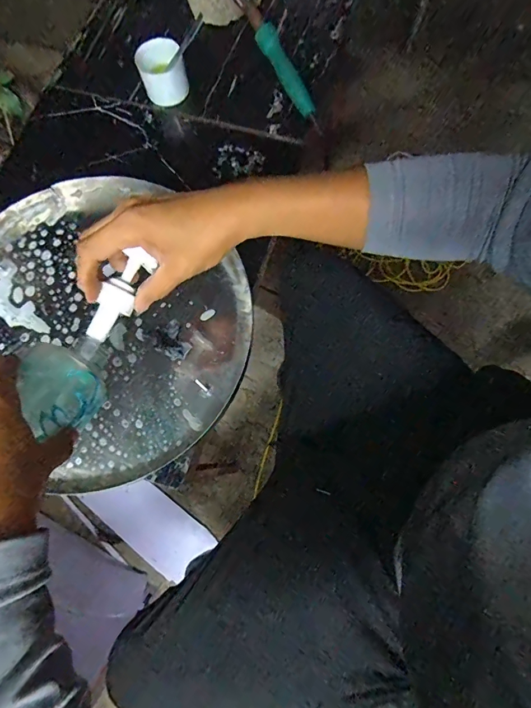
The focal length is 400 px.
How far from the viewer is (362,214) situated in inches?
13.78

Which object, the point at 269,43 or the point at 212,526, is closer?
the point at 269,43

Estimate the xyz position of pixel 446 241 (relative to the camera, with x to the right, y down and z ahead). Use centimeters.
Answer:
(15.5, -9.7, 34.6)

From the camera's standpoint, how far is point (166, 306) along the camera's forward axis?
1.699ft

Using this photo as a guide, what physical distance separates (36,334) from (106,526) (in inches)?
27.20

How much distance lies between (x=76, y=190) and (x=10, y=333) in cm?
21.3

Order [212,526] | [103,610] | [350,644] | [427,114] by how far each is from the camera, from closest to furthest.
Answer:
[350,644]
[427,114]
[103,610]
[212,526]

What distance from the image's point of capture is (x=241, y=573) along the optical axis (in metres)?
0.525

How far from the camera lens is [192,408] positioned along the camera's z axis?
1.590 ft

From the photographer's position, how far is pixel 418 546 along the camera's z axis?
18.66 inches

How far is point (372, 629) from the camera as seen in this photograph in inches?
18.05

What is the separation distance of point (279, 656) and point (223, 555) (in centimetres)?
12.9

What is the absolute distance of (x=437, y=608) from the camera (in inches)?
17.30

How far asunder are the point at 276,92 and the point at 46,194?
13.90 inches

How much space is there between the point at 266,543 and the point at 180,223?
0.415 meters

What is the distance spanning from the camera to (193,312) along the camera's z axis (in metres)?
0.513

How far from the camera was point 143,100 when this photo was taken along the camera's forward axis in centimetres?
59.4

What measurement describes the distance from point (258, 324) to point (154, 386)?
62.4 cm

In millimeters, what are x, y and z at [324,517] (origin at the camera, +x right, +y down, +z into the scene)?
(74, 208, 513)

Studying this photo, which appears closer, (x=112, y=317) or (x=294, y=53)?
(x=112, y=317)

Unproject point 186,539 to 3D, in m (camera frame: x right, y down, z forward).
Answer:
(-0.194, 0.457, 0.993)

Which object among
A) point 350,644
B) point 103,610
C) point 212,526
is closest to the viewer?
point 350,644

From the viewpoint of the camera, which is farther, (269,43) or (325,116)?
(325,116)
